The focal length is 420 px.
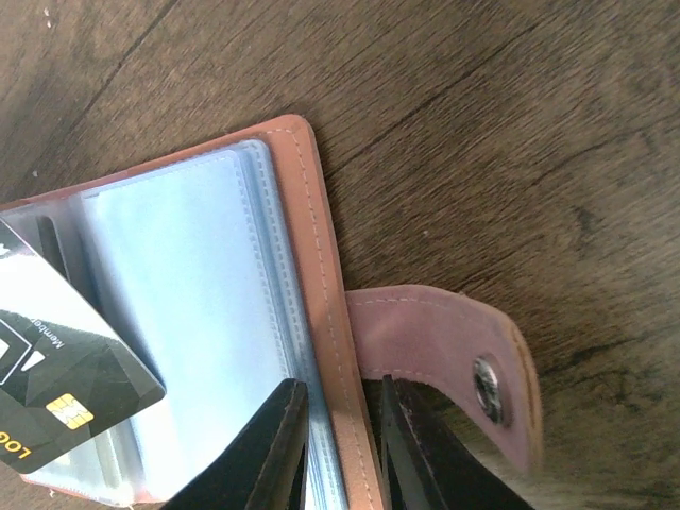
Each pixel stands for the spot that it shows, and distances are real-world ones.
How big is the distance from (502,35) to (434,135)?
21mm

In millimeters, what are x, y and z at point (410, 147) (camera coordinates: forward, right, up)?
(85, 15, 22)

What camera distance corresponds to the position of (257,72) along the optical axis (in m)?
0.096

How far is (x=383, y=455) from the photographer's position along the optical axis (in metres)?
0.094

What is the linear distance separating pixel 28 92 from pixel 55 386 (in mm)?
92

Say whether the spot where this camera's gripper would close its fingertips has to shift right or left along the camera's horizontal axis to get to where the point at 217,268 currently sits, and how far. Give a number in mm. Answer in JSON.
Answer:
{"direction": "left", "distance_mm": 31}

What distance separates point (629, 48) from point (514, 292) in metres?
0.046

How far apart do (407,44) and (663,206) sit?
0.055 m

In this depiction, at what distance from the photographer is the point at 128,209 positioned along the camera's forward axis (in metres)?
0.109

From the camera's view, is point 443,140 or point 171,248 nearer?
point 443,140

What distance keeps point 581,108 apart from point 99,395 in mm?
140

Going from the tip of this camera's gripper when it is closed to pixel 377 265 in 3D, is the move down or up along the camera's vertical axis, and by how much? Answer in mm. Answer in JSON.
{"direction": "up", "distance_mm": 32}

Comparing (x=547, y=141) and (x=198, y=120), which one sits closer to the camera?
(x=547, y=141)

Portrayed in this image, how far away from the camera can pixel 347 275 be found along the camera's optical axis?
96 millimetres

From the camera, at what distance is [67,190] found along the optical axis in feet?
0.406

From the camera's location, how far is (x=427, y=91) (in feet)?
0.269

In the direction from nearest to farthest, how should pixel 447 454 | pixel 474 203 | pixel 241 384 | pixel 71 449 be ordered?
pixel 447 454
pixel 474 203
pixel 241 384
pixel 71 449

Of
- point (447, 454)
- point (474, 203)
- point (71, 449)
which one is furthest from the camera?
point (71, 449)

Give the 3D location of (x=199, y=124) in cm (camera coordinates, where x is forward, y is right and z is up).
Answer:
(10.6, -3.5, 3.3)

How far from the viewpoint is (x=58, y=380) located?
4.69 inches

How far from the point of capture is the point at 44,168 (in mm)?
133

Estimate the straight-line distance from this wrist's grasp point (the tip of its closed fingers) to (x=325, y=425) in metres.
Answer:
0.008

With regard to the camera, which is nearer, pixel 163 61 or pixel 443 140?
pixel 443 140

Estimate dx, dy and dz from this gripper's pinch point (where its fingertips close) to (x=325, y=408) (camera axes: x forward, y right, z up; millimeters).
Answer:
(2, -4, -2)

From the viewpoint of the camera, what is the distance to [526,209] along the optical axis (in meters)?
0.079

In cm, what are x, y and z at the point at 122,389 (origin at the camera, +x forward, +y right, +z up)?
(12.0, -6.3, -3.9)

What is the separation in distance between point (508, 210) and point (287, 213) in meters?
0.046
